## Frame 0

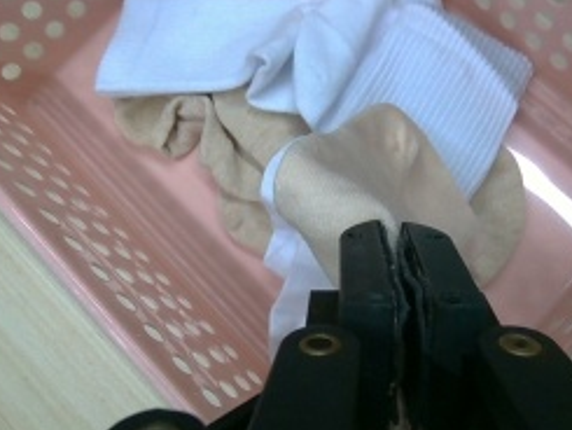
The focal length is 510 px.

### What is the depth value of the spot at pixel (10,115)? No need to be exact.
26 cm

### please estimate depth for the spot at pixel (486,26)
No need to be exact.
24 cm

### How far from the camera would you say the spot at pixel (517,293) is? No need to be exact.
22 cm

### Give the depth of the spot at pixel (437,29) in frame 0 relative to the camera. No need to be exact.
23 cm

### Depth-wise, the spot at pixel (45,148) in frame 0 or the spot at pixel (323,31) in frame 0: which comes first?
the spot at pixel (323,31) in frame 0

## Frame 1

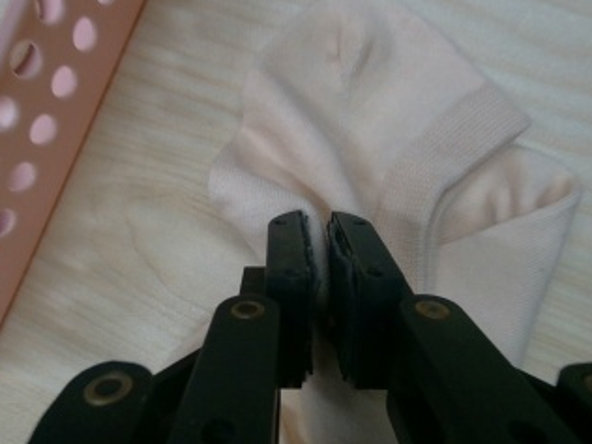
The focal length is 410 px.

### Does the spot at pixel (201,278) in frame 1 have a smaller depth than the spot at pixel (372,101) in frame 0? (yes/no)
yes

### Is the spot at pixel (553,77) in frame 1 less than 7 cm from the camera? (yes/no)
no

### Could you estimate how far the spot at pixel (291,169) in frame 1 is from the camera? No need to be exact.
11 cm

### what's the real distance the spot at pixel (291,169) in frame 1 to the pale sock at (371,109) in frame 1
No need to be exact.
4 cm

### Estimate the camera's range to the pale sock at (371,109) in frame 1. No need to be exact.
13 cm

